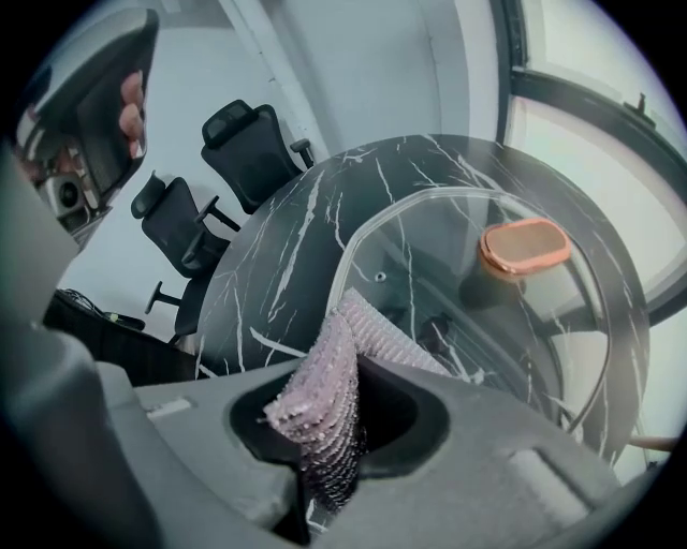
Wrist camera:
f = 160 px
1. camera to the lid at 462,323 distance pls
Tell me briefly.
Looks like 4.6 inches.
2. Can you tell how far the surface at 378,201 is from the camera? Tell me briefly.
9.3 inches, roughly.
